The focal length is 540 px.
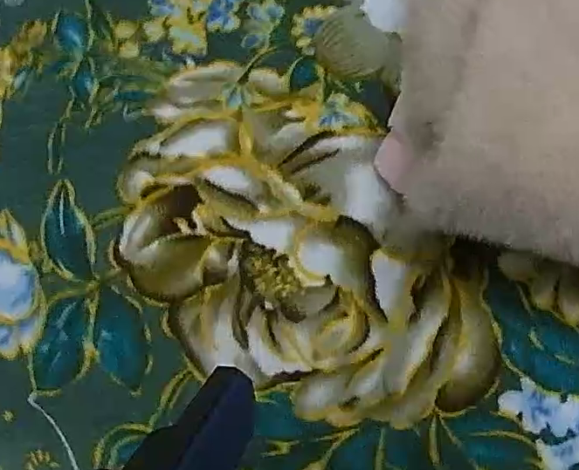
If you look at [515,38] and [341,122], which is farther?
[341,122]

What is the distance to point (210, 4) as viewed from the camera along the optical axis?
0.332 m

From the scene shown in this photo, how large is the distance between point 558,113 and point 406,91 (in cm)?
6.0

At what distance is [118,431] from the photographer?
28.1 centimetres

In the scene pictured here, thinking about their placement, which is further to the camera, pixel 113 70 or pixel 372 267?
pixel 113 70

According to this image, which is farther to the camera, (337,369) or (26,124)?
(26,124)

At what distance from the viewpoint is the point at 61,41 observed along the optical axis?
340 mm

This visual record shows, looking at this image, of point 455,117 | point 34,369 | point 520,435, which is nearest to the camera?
point 455,117

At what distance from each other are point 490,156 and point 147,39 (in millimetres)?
248

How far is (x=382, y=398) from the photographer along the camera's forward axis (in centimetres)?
27.0

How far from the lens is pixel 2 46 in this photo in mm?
347

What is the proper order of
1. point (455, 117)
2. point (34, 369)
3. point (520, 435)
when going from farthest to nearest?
point (34, 369)
point (520, 435)
point (455, 117)

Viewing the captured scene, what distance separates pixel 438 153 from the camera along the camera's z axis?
0.183m

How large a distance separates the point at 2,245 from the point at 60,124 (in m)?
0.085

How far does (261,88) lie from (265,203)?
71 millimetres

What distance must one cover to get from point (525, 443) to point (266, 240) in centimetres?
18.0

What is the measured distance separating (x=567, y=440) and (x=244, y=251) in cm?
20.8

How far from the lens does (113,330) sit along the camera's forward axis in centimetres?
29.3

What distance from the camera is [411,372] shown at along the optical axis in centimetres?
27.1

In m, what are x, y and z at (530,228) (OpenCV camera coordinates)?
(0.090, -0.002, 0.187)

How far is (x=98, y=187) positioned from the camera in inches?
12.31

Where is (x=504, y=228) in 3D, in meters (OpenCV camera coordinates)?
(0.081, -0.003, 0.191)

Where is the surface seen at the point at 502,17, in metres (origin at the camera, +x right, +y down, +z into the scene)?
(0.078, -0.085, 0.182)
